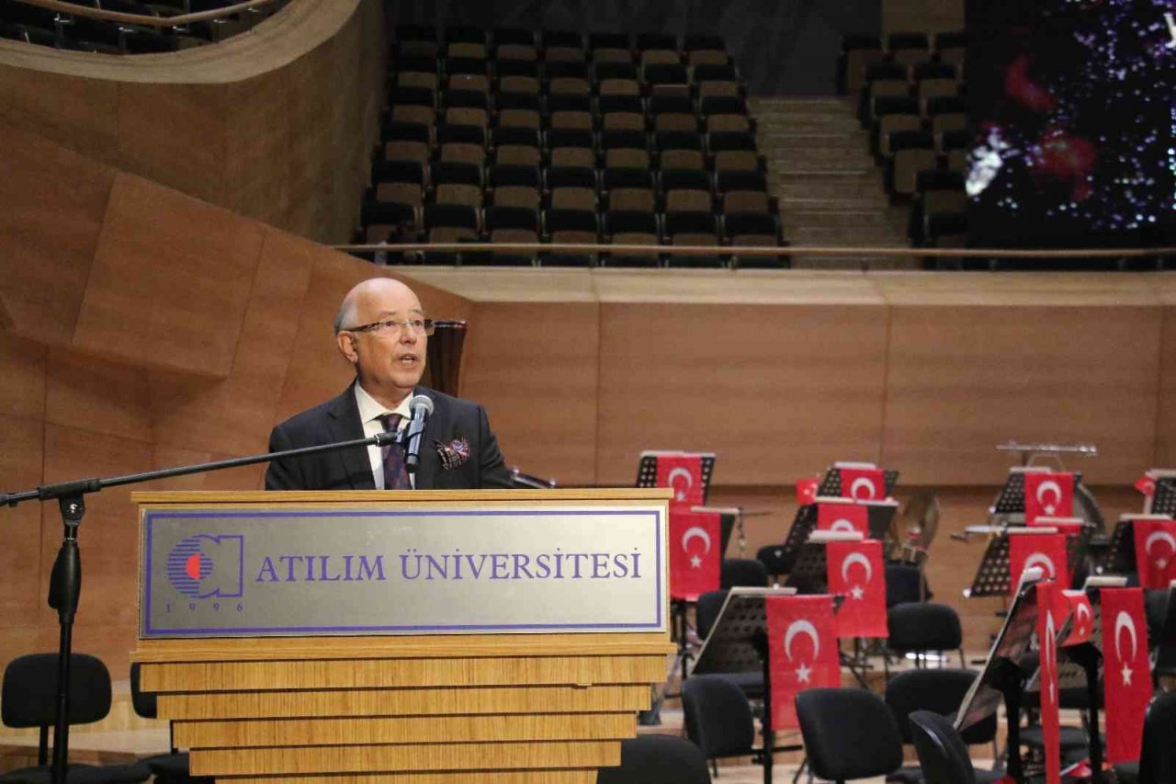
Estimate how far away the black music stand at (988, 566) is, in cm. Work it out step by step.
Edges: (994, 533), (994, 597)
Physical span across the line of sight: about 31.0 cm
Apparent span = 597 - 533 = 64 px
Focal length: about 3020 px
Distance from the camera = focal length * physical span / apparent span = 3020 * 31.0 / 64 = 1462.8 cm
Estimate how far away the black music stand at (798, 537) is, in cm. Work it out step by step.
Edges: (815, 502), (785, 572)
Physical span across the line of sight: about 43.3 cm
Apparent span = sqrt((815 - 785)^2 + (572 - 502)^2) = 76 px
Distance from the camera = focal length * physical span / apparent span = 3020 * 43.3 / 76 = 1720.6 cm
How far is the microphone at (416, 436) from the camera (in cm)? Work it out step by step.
Edges: (426, 395), (406, 465)
Physical span across the line of sight: about 12.4 cm
Apparent span = sqrt((426 - 406)^2 + (465 - 395)^2) = 73 px
Distance from the camera = focal length * physical span / apparent span = 3020 * 12.4 / 73 = 513.0 cm
